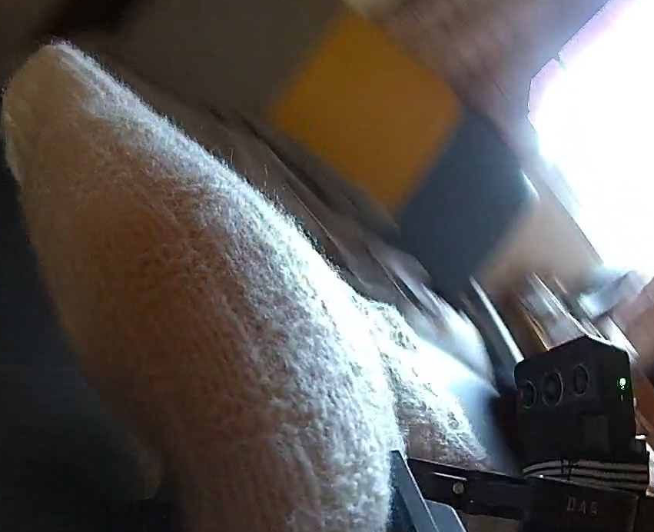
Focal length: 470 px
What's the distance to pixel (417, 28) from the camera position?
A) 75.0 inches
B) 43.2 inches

B

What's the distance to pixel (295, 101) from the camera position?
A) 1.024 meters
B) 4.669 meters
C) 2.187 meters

A

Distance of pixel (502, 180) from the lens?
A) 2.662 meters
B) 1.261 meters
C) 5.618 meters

B

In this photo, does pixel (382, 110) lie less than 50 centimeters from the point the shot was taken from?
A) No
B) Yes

A

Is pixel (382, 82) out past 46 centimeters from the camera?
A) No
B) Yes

B

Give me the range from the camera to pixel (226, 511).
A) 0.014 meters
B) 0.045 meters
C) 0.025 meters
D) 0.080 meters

D

